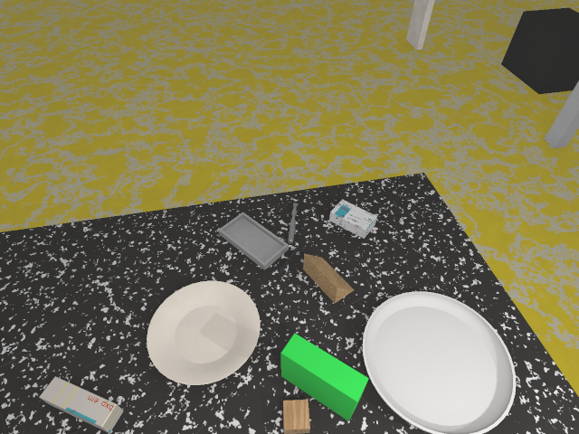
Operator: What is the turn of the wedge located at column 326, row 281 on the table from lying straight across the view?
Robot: 54°
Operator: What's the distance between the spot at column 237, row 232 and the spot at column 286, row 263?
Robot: 0.123 m
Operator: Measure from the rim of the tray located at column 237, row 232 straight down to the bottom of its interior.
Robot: 0.009 m
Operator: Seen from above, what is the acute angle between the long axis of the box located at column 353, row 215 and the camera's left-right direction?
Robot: 37°
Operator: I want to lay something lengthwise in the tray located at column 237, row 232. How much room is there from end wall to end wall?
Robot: 0.117 m
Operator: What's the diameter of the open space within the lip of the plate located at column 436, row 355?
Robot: 0.214 m
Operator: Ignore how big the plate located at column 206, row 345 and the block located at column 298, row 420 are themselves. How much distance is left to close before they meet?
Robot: 0.078 m
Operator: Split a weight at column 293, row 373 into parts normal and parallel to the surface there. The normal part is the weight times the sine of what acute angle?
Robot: 0°
